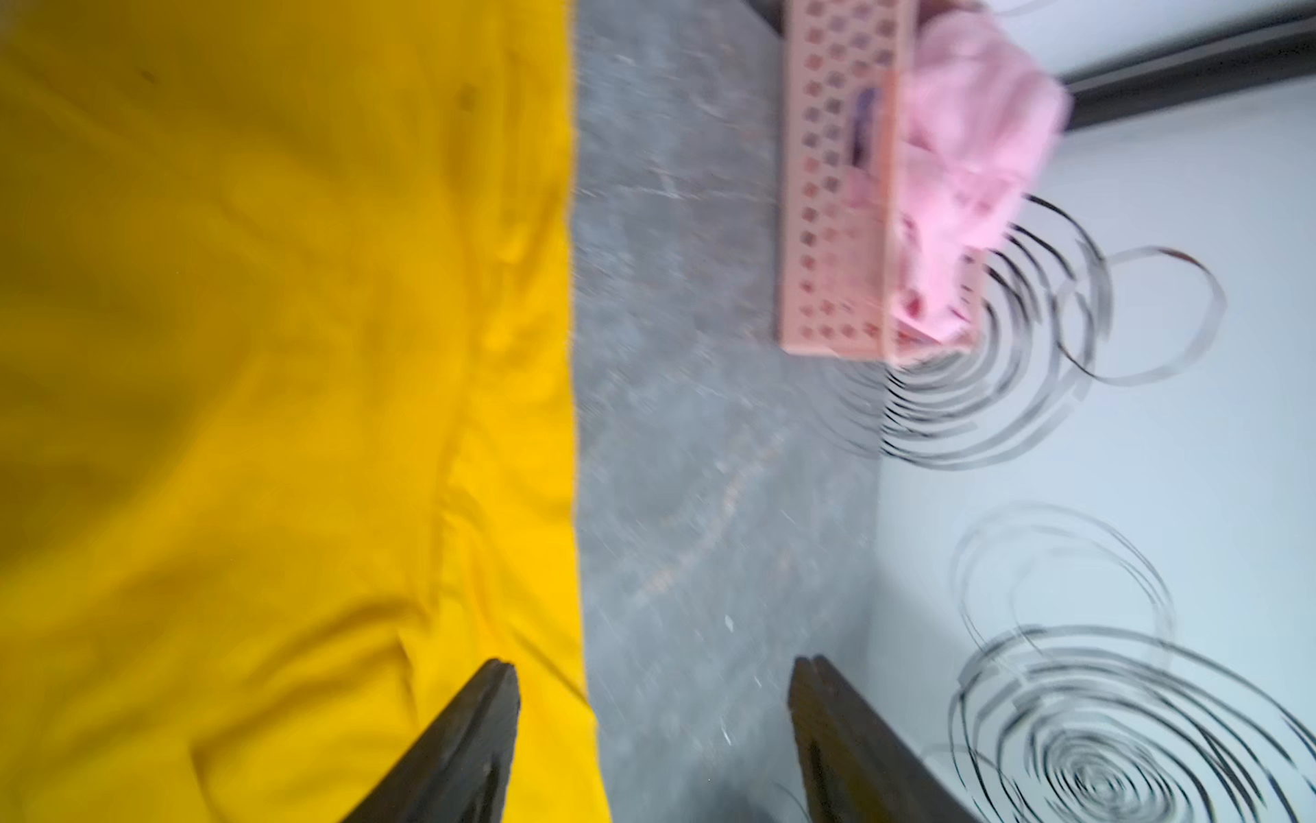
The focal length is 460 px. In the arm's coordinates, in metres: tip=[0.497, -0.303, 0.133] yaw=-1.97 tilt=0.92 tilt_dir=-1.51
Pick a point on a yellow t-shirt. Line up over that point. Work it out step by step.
Yellow t-shirt: at (285, 178)
Going straight down, the gripper lands at: (429, 544)
Error right in the image ≈ -0.032 m
Error up in the image ≈ 0.109 m
Image right, in the arm's axes = (cos(yaw), sin(yaw)) = (cos(-1.97), sin(-1.97)) = (-0.389, -0.921)
Image up, in the arm's axes = (-sin(yaw), cos(yaw)) = (0.921, -0.389)
Move = error right × image right + error up × image up = -0.032 × (-0.389, -0.921) + 0.109 × (0.921, -0.389) = (0.113, -0.013) m
New position = tip + move = (0.497, -0.303) + (0.113, -0.013) = (0.610, -0.316) m
Distance to move = √(0.113² + (-0.013)²) = 0.114 m
Lined up before moving (within 0.02 m)? 0.114 ≥ 0.02, so no
